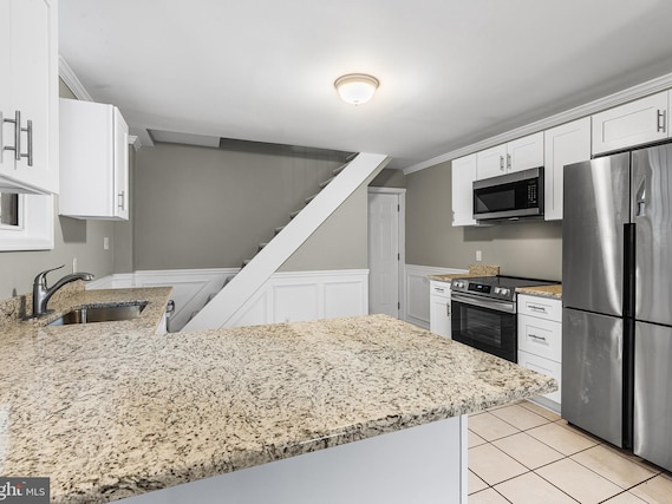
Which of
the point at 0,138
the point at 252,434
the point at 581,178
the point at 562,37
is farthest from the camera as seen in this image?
the point at 581,178

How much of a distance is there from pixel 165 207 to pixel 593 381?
14.4 ft

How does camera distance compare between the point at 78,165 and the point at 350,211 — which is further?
the point at 350,211

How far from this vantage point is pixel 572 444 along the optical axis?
2298mm

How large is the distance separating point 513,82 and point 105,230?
12.3 ft

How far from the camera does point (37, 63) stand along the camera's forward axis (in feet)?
3.68

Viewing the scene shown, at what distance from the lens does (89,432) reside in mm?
606

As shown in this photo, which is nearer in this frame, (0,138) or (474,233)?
(0,138)

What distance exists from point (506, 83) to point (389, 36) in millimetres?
1077

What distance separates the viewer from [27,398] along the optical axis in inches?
29.8

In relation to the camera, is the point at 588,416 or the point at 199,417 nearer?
the point at 199,417

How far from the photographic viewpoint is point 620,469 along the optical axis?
2.03m

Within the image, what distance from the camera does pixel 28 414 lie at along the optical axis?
2.23 feet

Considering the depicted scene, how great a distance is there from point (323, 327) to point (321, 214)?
2.97 meters

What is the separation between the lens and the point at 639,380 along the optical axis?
2047 millimetres

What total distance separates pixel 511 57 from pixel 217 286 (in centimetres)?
382

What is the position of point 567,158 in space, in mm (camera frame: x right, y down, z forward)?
(1807, -728, 2801)

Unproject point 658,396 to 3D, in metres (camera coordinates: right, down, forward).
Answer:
(1.77, 0.79, 1.96)

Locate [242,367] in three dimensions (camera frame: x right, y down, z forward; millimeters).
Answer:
(-231, 288, 917)

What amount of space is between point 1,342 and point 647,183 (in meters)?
3.06

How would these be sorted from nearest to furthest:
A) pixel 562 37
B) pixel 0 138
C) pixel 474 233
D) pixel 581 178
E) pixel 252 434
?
pixel 252 434
pixel 0 138
pixel 562 37
pixel 581 178
pixel 474 233

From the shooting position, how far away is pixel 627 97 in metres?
2.69

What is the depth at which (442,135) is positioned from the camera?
3.81 meters
